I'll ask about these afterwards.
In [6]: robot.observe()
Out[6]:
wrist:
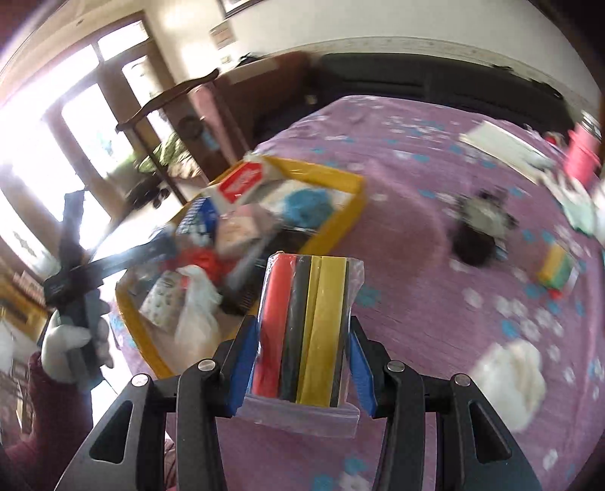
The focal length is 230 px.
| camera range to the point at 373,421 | 151 millimetres |
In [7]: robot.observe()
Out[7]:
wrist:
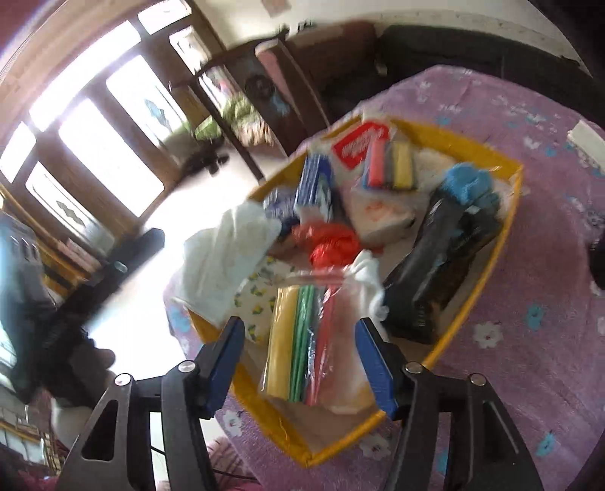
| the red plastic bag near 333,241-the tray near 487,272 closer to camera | the tray |
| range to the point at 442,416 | 112 millimetres |
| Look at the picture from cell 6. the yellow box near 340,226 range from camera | 257 millimetres |
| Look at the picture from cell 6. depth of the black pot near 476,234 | 179 millimetres |
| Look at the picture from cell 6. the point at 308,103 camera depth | 1366 millimetres |
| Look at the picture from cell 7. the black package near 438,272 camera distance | 134 millimetres |
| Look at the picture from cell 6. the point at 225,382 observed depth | 68 millimetres |
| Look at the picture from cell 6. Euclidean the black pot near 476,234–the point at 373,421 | 197 millimetres |
